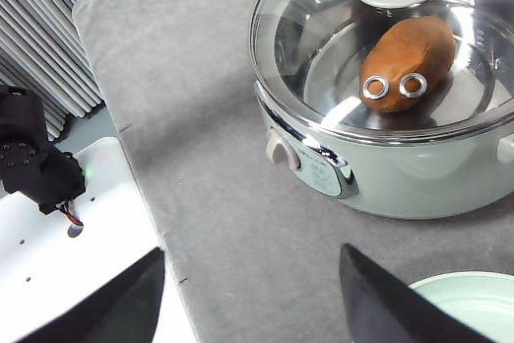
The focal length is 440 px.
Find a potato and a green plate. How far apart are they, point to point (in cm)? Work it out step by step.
Potato: pixel (417, 45), depth ~ 35.0 cm
Green plate: pixel (512, 309), depth ~ 32.0 cm
Difference across the image ~ 20.4 cm
Depth difference = 35.0 - 32.0 = 3.0 cm
Straight-line distance = sqrt(difference across the image**2 + depth difference**2) = sqrt(20.4**2 + 3.0**2) = 20.6 cm
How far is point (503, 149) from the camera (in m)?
0.28
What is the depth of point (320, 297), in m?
0.38
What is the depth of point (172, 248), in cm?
44.7
